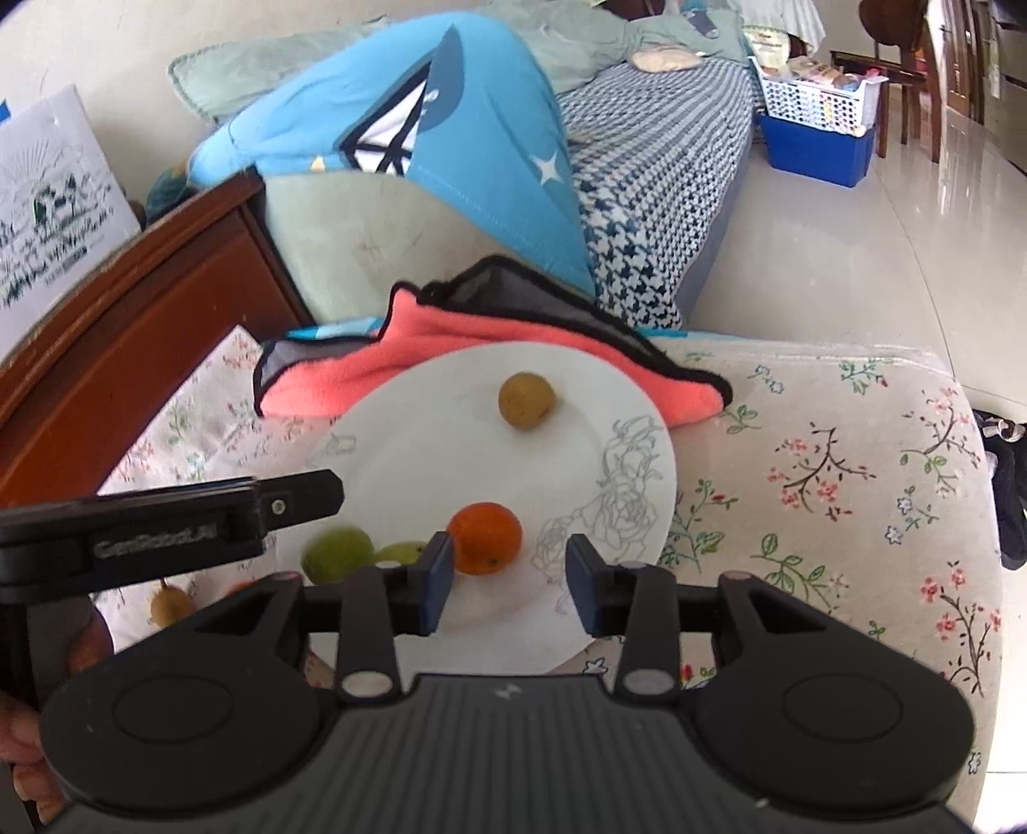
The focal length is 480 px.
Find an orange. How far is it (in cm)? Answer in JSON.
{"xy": [486, 534], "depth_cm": 14.3}
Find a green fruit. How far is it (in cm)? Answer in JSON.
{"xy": [340, 551], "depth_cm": 19.7}
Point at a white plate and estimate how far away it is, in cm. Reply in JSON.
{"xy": [429, 447], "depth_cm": 26.3}
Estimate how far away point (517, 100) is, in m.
0.24
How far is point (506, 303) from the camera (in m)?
0.31
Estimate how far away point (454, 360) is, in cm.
29.4
